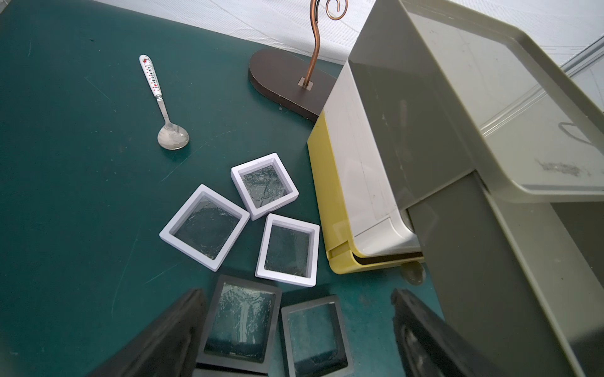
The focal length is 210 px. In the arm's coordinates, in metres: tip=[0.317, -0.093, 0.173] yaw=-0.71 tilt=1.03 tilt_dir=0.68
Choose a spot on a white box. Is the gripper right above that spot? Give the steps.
White box: pixel (204, 193)
Where the gripper would land: (257, 310)
Error right in the picture: about -0.075 m
Error up in the picture: about 0.115 m
Picture right, in the arm's axes = (cos(yaw), sin(yaw)) = (cos(-0.71), sin(-0.71)) = (0.758, -0.652)
Picture up, in the arm's axes = (-sin(yaw), cos(yaw)) = (0.652, 0.758)
Move = error right * picture right + error up * picture up = -0.075 * (0.758, -0.652) + 0.115 * (0.652, 0.758) = (0.018, 0.136) m
Goal = tip + move = (0.317, -0.093) + (0.018, 0.136) = (0.335, 0.043) m
Length of the move = sqrt(0.018^2 + 0.136^2) = 0.137 m
Lined up (within 0.02 m)? 0.137 >= 0.02, so no
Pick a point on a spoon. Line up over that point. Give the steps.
Spoon: pixel (173, 136)
Where the gripper would land: (257, 310)
Error right in the picture: about -0.127 m
Error up in the picture: about 0.183 m
Picture right, in the arm's axes = (cos(yaw), sin(yaw)) = (cos(-0.71), sin(-0.71)) = (0.758, -0.652)
Picture up, in the arm's axes = (-sin(yaw), cos(yaw)) = (0.652, 0.758)
Move = error right * picture right + error up * picture up = -0.127 * (0.758, -0.652) + 0.183 * (0.652, 0.758) = (0.023, 0.222) m
Goal = tip + move = (0.317, -0.093) + (0.023, 0.222) = (0.340, 0.129) m
Length of the move = sqrt(0.023^2 + 0.222^2) = 0.223 m
Lined up before the move (within 0.02 m)? 0.223 >= 0.02, so no
